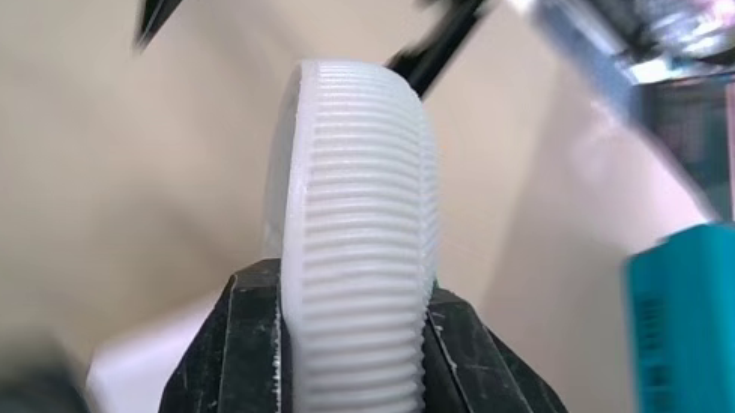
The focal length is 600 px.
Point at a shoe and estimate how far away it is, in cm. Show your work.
Location: (355, 251)
Edges: (280, 291), (428, 298)
Size in pixels = √((428 − 280)² + (298 − 291)²) = 148 px
Actual size ≈ 1.8 cm
Depth = focal length × actual size ÷ size in pixels = 600 × 1.8 ÷ 148 = 7.3 cm
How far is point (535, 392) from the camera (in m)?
0.065
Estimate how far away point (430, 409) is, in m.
0.069
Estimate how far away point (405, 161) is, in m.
0.079
